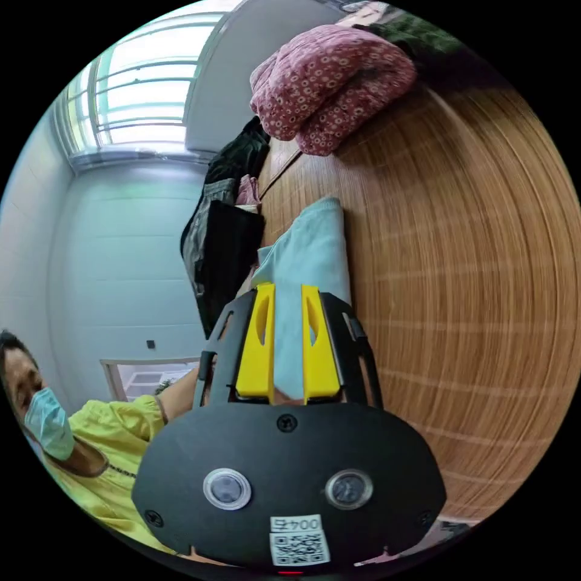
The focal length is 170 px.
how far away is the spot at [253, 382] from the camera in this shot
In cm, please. 6.2 cm
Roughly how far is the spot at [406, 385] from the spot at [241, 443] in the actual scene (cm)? 25.4 cm
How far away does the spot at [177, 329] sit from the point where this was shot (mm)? 1988 mm
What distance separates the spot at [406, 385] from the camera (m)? 0.186 m
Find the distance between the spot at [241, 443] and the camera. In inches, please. 1.5 in
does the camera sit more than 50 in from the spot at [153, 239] Yes
